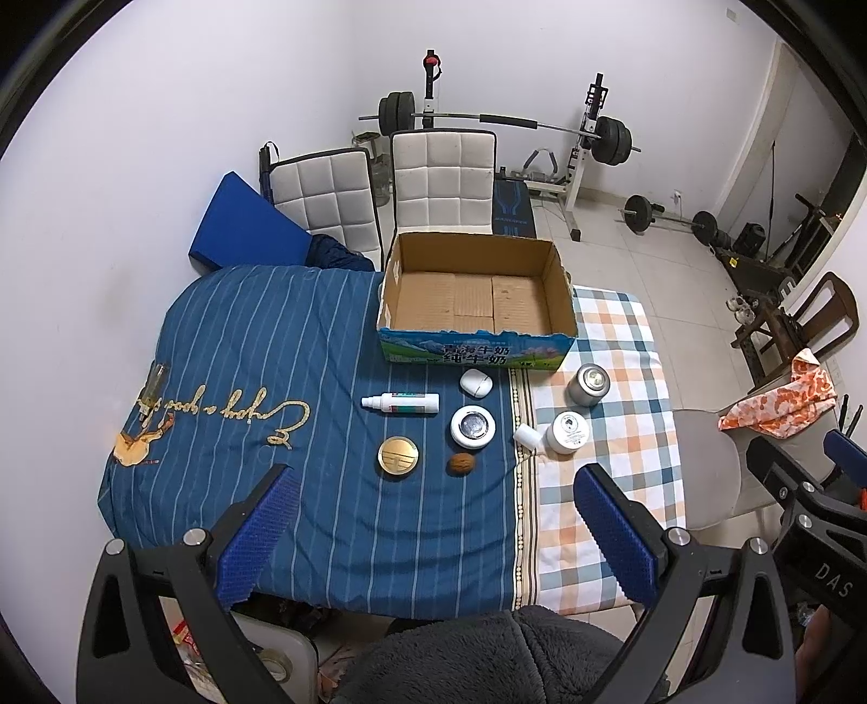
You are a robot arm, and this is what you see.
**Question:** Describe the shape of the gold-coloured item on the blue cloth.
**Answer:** It is round, like a flat disc.

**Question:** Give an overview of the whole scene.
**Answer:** A table covered with a blue striped cloth and a checked cloth holds an open box, a white tube, a walnut-like item and several small round containers. Behind it are light padded chairs and a barbell on a rack. Dark gripper parts with blue pads show in the foreground.

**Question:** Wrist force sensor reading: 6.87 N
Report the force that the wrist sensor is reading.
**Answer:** 6.87 N

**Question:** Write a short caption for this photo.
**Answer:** An open cardboard box and several small items sit on a cloth-covered table in a room with weights.

**Question:** how wide the gold disc @ (398, 458) is? I need it in centimeters.
**Answer:** 6.7

